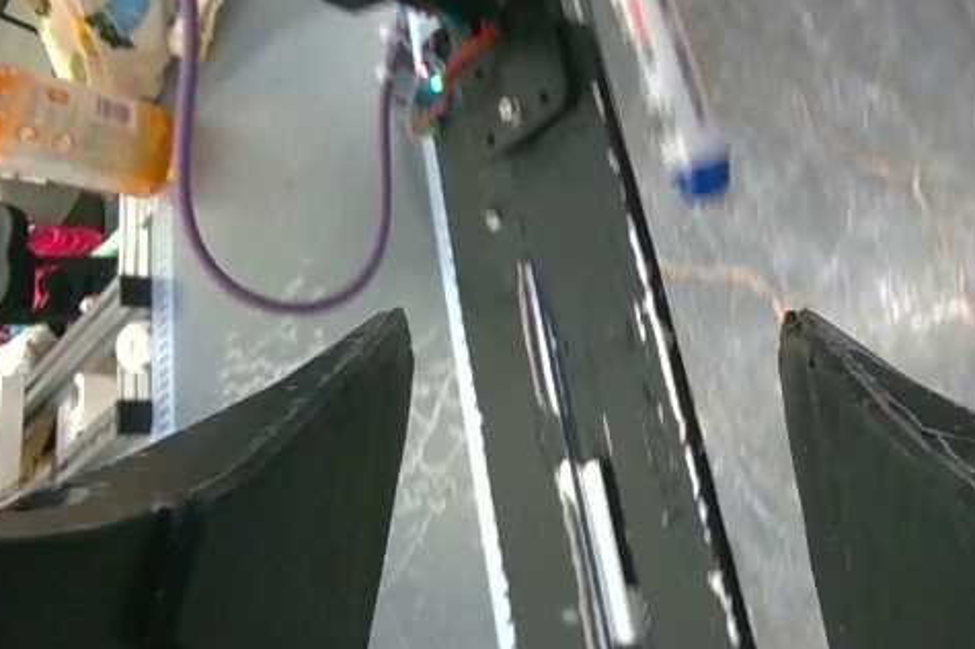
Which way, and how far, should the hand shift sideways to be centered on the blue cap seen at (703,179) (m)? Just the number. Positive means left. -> -0.019
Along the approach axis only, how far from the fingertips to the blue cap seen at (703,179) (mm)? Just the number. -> 27
